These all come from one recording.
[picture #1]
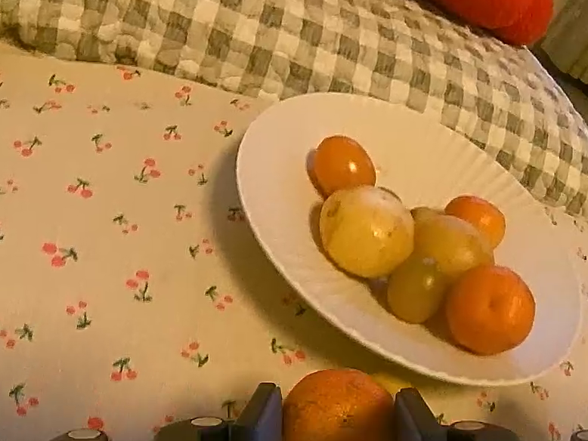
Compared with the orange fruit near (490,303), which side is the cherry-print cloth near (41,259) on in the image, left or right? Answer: left
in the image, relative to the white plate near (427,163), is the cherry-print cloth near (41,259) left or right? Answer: left
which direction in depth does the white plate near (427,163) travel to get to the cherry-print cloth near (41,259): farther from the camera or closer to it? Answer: closer
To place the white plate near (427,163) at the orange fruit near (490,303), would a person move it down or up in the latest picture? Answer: down
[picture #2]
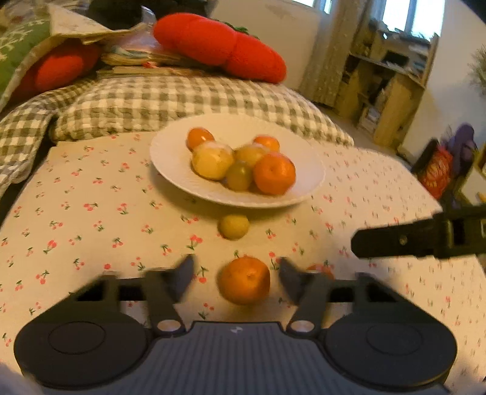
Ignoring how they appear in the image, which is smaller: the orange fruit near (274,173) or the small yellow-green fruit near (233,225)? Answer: the small yellow-green fruit
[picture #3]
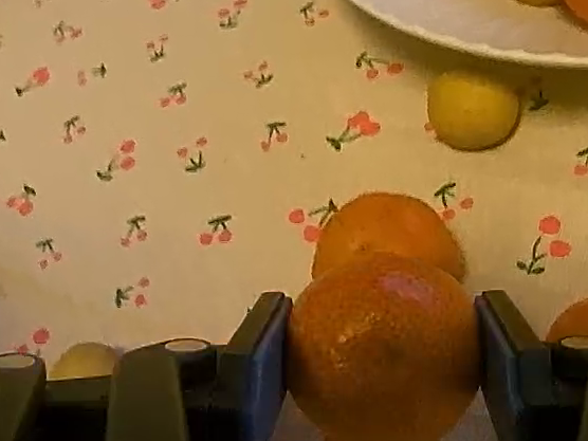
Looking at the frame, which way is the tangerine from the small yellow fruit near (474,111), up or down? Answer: down
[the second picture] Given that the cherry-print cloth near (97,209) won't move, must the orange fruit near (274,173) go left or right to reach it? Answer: left
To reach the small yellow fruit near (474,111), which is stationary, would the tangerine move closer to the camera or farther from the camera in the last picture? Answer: farther
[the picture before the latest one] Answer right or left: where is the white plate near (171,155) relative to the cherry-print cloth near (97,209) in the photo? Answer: right
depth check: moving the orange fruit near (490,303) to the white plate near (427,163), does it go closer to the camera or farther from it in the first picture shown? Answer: farther
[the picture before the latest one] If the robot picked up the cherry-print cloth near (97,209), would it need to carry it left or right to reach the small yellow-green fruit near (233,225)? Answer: right
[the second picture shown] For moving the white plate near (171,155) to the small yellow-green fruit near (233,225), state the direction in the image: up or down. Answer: down
